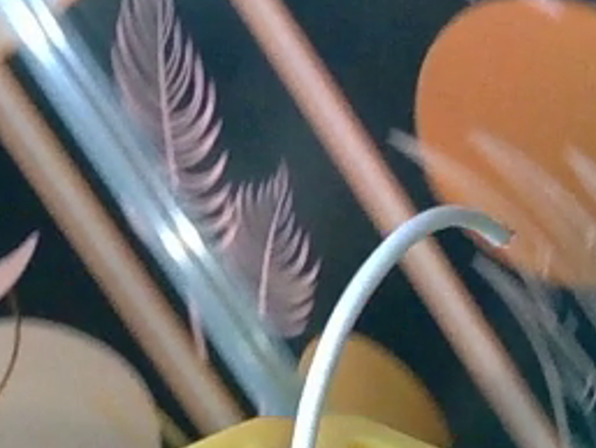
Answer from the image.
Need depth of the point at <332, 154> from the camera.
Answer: Approximately 0.770 m.
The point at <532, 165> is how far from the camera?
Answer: Maybe 0.656 m.
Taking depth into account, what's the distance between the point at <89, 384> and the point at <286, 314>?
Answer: I get 0.203 m.
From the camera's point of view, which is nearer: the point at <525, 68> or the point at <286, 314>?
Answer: The closer one is the point at <525, 68>.
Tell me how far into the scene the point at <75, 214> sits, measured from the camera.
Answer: About 0.894 m.
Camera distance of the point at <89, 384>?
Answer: About 0.870 m.
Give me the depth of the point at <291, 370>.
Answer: About 0.971 m.
